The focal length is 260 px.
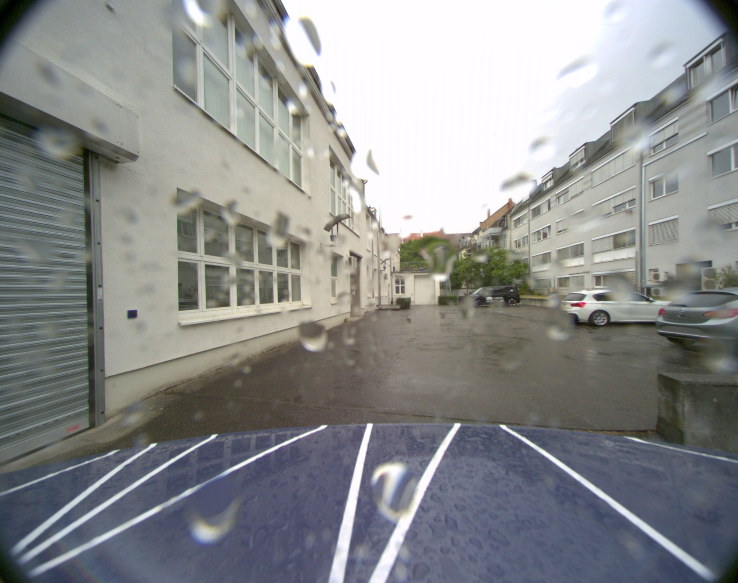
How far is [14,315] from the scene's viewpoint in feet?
8.04

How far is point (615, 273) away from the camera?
21.0m

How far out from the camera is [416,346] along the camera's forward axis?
7.35 m

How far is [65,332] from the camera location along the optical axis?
2800 millimetres

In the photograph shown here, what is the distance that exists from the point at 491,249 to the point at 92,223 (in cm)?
3838

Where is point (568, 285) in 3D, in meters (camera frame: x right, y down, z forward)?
(22.21, -1.00, 29.06)

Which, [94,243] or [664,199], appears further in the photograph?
[664,199]

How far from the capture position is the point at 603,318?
10104 millimetres

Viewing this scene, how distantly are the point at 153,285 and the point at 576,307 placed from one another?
526 inches

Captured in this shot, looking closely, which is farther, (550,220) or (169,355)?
(550,220)

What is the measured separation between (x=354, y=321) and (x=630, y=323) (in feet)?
37.4

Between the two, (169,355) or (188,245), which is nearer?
(169,355)

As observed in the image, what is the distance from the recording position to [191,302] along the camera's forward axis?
4595 millimetres

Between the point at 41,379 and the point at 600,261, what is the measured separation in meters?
31.1

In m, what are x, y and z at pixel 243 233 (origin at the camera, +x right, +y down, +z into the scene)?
(-3.11, -1.48, 6.35)

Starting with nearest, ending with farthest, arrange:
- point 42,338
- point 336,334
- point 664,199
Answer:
point 42,338
point 336,334
point 664,199

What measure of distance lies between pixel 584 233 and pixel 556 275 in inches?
227

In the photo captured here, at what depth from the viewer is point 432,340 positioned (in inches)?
330

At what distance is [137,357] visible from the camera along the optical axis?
137 inches

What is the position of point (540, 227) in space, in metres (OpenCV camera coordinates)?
(20.91, -8.26, 31.91)

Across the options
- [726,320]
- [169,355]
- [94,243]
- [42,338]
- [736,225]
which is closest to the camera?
[42,338]

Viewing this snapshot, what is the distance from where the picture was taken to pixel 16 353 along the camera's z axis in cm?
246

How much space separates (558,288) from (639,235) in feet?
34.3
